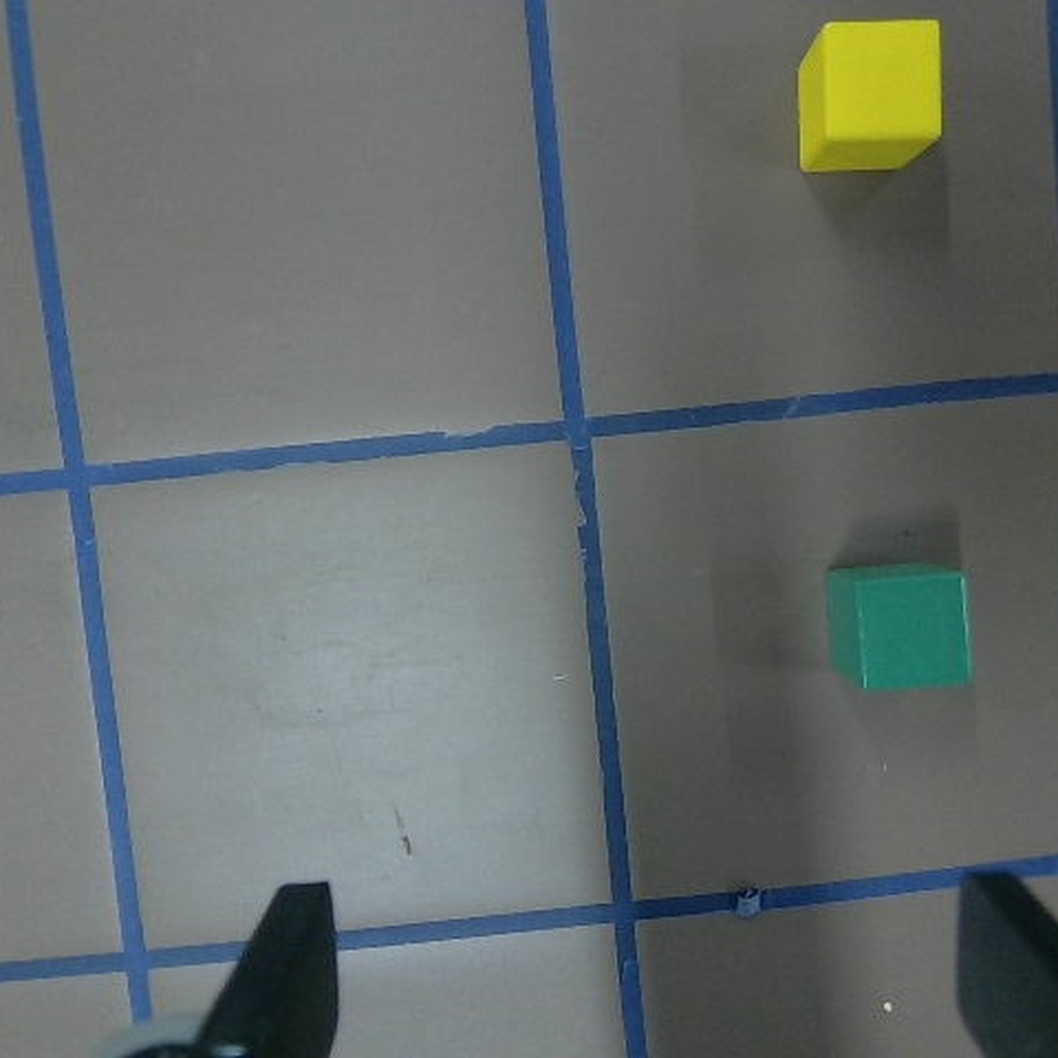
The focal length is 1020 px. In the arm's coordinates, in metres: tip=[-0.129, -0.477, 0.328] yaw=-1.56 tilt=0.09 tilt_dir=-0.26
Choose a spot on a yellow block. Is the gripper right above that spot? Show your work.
Yellow block: at (869, 95)
Where the gripper would land: (573, 637)
Error right in the picture ≈ 0.127 m
Error up in the picture ≈ 0.232 m
Picture right, in the arm's axes = (cos(yaw), sin(yaw)) = (cos(-1.56), sin(-1.56)) = (0.011, -1.000)
Picture up, in the arm's axes = (-sin(yaw), cos(yaw)) = (1.000, 0.011)
Move = error right × picture right + error up × picture up = 0.127 × (0.011, -1.000) + 0.232 × (1.000, 0.011) = (0.233, -0.124) m
Target = tip + move = (-0.129, -0.477) + (0.233, -0.124) = (0.104, -0.601) m
Distance to move = √(0.233² + (-0.124)²) = 0.264 m
Lined up (within 0.02 m)? 0.264 ≥ 0.02, so no
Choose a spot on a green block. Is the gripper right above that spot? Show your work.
Green block: at (902, 629)
Where the gripper would land: (573, 637)
Error right in the picture ≈ 0.141 m
Error up in the picture ≈ 0.006 m
Picture right, in the arm's axes = (cos(yaw), sin(yaw)) = (cos(-1.56), sin(-1.56)) = (0.011, -1.000)
Picture up, in the arm's axes = (-sin(yaw), cos(yaw)) = (1.000, 0.011)
Move = error right × picture right + error up × picture up = 0.141 × (0.011, -1.000) + 0.006 × (1.000, 0.011) = (0.008, -0.141) m
Target = tip + move = (-0.129, -0.477) + (0.008, -0.141) = (-0.121, -0.618) m
Distance to move = √(0.008² + (-0.141)²) = 0.141 m
Lined up (within 0.02 m)? 0.141 ≥ 0.02, so no
